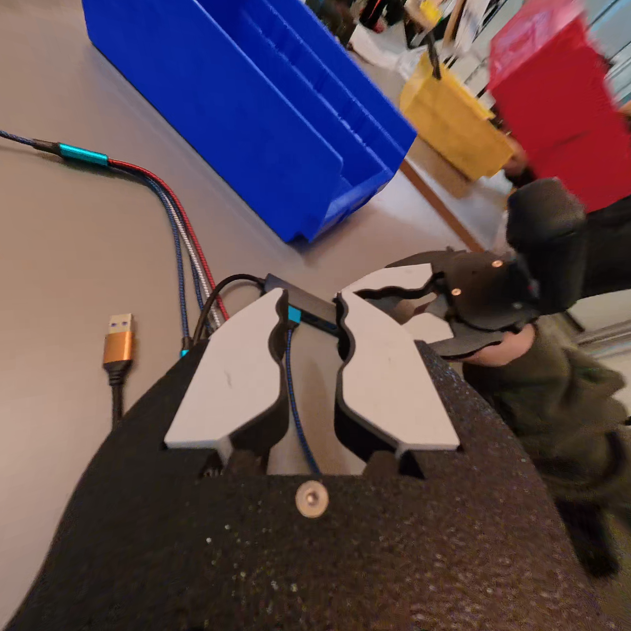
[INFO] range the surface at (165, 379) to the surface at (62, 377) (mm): 108
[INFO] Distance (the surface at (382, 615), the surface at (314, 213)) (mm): 228
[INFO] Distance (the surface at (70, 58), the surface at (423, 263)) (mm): 356
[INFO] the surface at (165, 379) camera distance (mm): 78
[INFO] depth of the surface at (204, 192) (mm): 244
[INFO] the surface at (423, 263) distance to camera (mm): 244
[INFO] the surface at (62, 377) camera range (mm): 139
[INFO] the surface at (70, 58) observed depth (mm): 231
